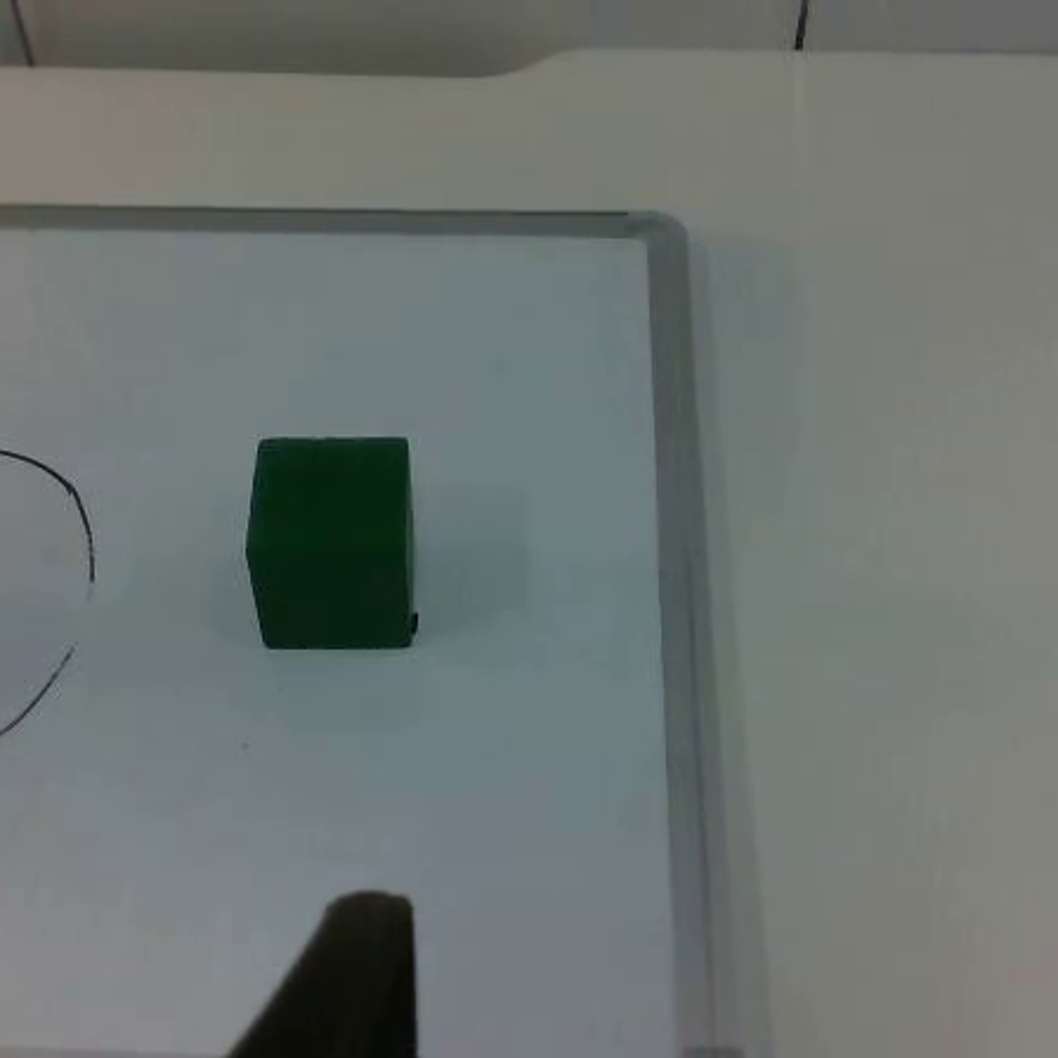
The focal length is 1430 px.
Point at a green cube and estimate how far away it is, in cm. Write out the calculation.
Pixel: (331, 506)
Opposite edges: (330, 440), (330, 648)
Apparent size = 648 − 440 = 208 px
Physical size ≈ 6.7 cm
Depth = focal length × physical size ÷ apparent size = 1430 × 6.7 ÷ 208 = 46.1 cm
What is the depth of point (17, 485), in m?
0.521
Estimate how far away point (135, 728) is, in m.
0.452
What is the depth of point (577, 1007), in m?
0.390
